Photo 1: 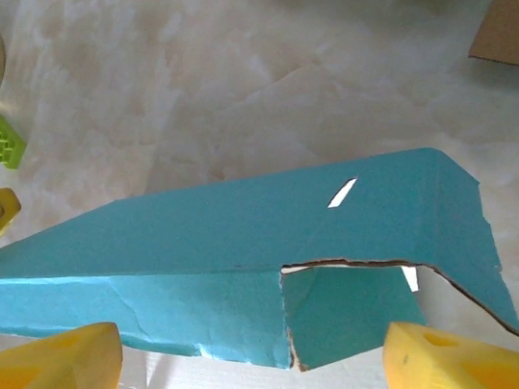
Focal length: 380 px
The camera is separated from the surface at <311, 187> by 6.5 inches.
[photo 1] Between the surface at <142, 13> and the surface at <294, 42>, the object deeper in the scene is the surface at <142, 13>.
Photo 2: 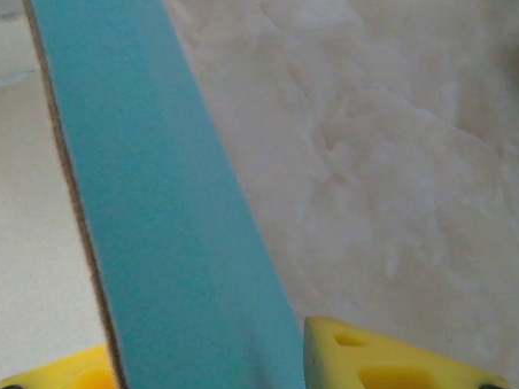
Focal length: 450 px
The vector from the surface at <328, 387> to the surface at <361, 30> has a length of 8.5 inches.
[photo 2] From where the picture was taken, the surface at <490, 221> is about 9.5 inches away.
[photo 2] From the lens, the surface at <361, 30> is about 9.7 inches away.
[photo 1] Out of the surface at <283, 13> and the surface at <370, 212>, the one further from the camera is the surface at <283, 13>.
